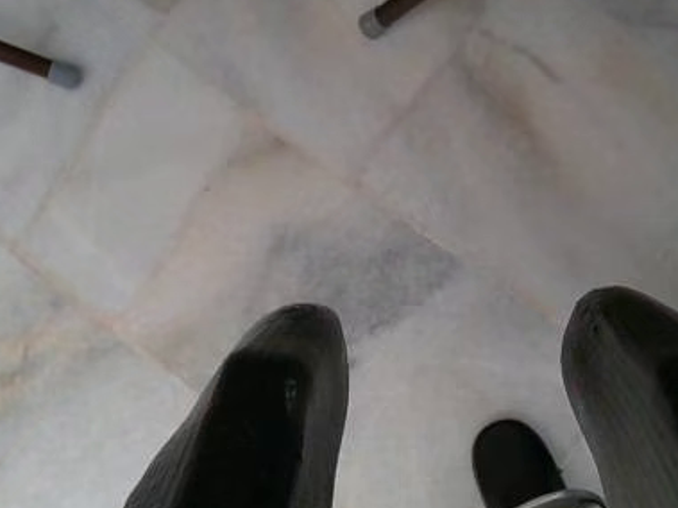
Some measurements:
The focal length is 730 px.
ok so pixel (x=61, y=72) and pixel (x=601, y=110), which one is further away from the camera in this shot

Pixel (x=61, y=72).

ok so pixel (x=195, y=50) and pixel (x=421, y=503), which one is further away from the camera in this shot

Pixel (x=195, y=50).

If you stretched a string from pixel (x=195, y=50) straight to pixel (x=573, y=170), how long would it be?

About 42.0 centimeters.

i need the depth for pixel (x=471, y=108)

About 72.3 centimeters.

